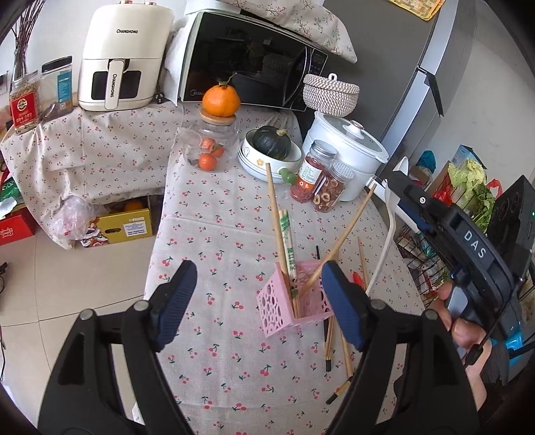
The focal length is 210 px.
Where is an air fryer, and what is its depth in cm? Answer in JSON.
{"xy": [122, 60], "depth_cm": 26.9}
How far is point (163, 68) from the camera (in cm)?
42.3
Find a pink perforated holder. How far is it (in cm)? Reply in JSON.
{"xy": [287, 305], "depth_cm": 19.5}
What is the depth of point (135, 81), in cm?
35.8
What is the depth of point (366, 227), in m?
0.503
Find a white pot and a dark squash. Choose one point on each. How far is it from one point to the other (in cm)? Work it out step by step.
White pot: at (348, 151), depth ≈ 42.4 cm
Dark squash: at (273, 147), depth ≈ 45.7 cm
Gap across the image ≈ 17.2 cm
Depth gap = 45.7 − 42.4 = 3.3 cm
Distance = √(gap across the image² + depth gap²) = √(17.2² + 3.3²) = 17.5 cm
